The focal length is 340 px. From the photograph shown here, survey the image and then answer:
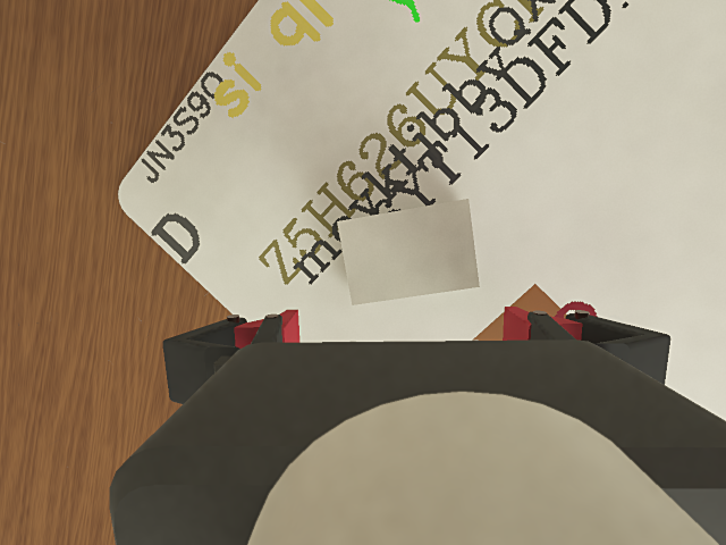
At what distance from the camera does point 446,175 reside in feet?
0.56

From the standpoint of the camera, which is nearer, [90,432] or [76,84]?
[76,84]

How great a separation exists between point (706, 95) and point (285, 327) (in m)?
0.21

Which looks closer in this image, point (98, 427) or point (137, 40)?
point (137, 40)

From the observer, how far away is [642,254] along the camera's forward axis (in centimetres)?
16.7

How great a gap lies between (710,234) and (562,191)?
7.2 centimetres

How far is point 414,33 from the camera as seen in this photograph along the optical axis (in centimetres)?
16.1

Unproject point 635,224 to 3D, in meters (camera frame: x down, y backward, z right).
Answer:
(-0.023, -0.165, 0.132)

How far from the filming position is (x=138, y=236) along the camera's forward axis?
7.57 inches

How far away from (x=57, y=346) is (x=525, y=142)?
0.29 metres

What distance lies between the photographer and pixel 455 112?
16.5 centimetres

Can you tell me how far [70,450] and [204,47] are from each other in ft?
0.84

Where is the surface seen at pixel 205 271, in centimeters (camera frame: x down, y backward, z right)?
(0.0, -18.9, -8.7)

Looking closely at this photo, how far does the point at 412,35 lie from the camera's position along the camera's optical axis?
0.16 m

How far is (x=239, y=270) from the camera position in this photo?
0.19m

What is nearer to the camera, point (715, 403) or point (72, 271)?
point (715, 403)

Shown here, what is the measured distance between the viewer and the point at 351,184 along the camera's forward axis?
0.17 meters
